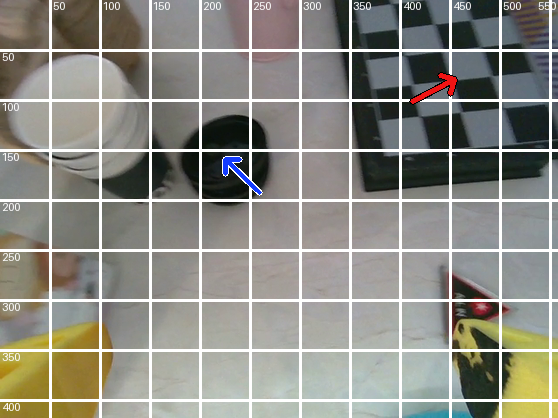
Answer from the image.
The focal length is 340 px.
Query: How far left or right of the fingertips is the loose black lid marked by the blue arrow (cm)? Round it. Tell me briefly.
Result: Approximately 5 centimeters to the left.
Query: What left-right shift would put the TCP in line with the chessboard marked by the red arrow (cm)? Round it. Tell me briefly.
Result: Estimate: 18 centimeters to the right.
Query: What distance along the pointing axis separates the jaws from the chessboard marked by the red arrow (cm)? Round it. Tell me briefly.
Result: The chessboard marked by the red arrow is 31 centimeters ahead.
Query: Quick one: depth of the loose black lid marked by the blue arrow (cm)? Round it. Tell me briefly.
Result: Looks like 35 centimeters.
